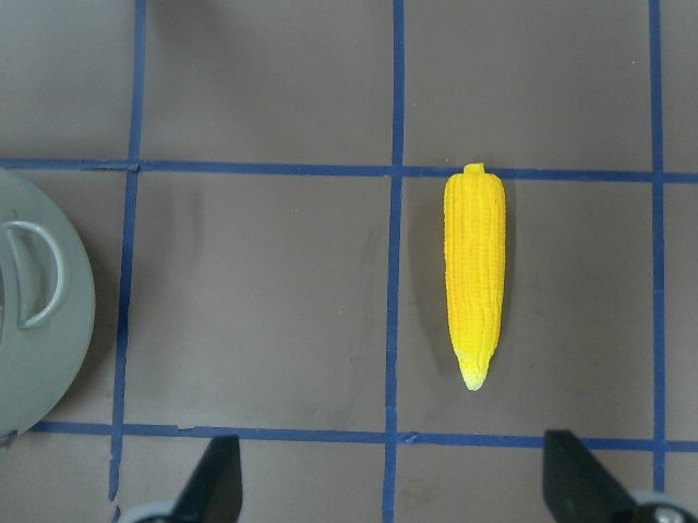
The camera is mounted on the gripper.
point (53, 85) z distance from camera:
46.8 cm
est. distance point (172, 499) to point (53, 85):
39.5 cm
point (568, 329) camera range:
45.2 cm
camera-to-point (172, 499) distance:
45.1 cm
point (610, 109) camera distance:
45.8 cm
Distance (point (568, 329), point (121, 201)):
42.1 cm
depth of point (121, 201):
46.3 cm
